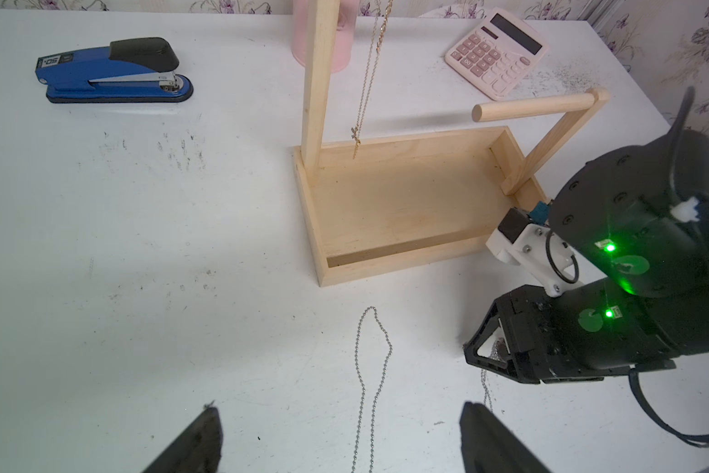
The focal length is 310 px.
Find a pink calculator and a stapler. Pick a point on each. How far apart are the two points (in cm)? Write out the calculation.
Pink calculator: pixel (496, 54), depth ≈ 51.6 cm
Stapler: pixel (122, 72), depth ≈ 34.8 cm
Gap across the image ≈ 52.0 cm
Depth gap = 51.6 - 34.8 = 16.8 cm
Distance = √(gap across the image² + depth gap²) = √(52.0² + 16.8²) = 54.6 cm
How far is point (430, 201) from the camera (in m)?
0.396
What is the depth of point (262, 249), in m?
0.334
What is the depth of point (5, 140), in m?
0.332
